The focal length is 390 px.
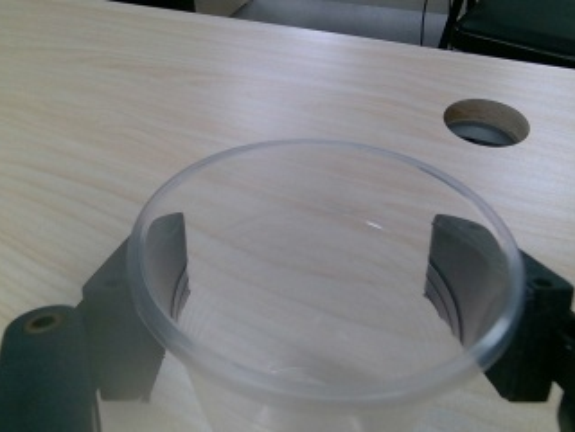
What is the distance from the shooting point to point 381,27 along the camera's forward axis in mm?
1514

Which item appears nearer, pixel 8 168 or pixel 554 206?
pixel 554 206

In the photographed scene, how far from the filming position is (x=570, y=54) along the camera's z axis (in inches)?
28.59

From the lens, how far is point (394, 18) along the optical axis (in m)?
1.48

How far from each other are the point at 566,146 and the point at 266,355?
0.21 metres

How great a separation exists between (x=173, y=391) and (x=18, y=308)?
0.09m

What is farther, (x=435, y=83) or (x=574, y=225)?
(x=435, y=83)

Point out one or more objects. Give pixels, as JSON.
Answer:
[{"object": "single clear cup", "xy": [326, 270]}]

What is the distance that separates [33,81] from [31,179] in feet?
0.42

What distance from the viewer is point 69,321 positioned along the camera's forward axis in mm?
64

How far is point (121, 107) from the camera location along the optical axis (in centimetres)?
28.1

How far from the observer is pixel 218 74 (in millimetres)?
303

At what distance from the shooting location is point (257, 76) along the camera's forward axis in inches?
11.76

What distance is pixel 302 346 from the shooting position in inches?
6.41

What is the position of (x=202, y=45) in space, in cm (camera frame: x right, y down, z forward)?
(-7.5, -14.8, 33.8)

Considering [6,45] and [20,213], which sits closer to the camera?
[20,213]

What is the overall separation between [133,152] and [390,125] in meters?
0.17

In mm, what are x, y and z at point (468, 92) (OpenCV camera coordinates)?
(123, -84, 270)
